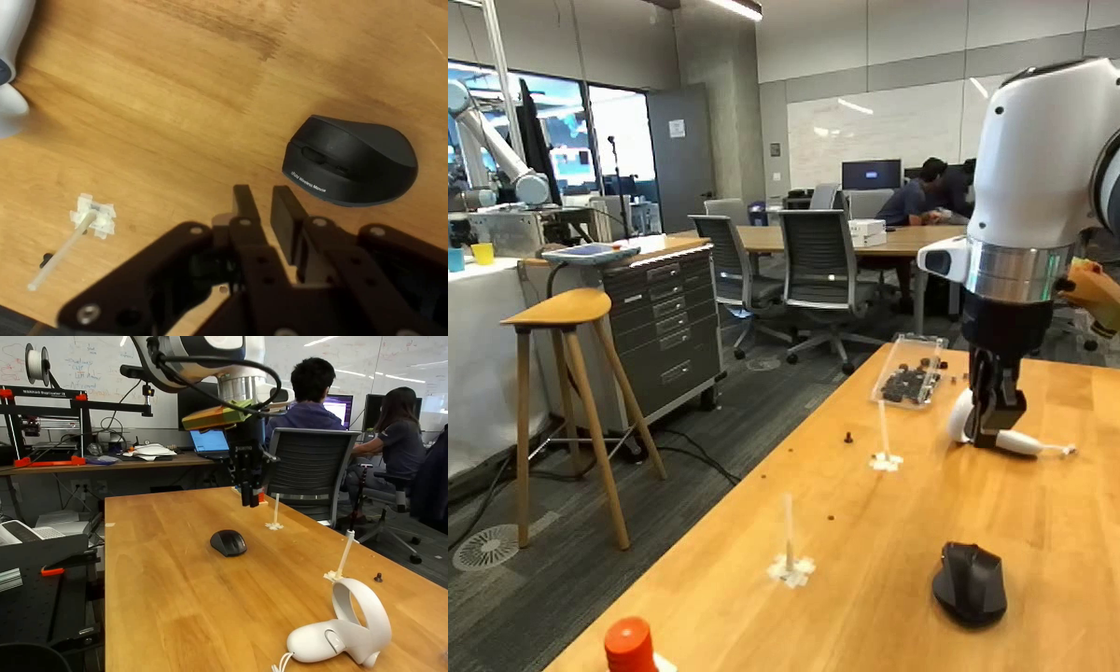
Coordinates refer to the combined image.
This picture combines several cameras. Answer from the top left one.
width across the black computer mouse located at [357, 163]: 0.066m
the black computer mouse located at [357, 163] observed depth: 0.254m
